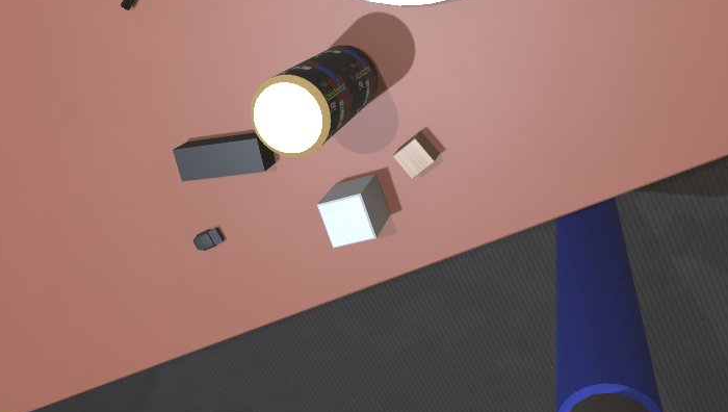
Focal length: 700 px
The vector from the can seen at x=313, y=100 to the block seen at x=416, y=154 has a length of 13.5 cm.
From the lens, the block seen at x=416, y=154 is about 53.8 cm away.
Measured point to point, the plug seen at x=208, y=239 and the spot at pixel x=653, y=363 are 106.0 cm apart.
Of the plug seen at x=208, y=239 and the can seen at x=313, y=100, the camera is closer to the can.
Looking at the spot at pixel x=653, y=363 and the spot at pixel x=322, y=122, the camera sits closer to the spot at pixel x=322, y=122.
The spot at pixel x=537, y=107 is at a depth of 52.5 cm.
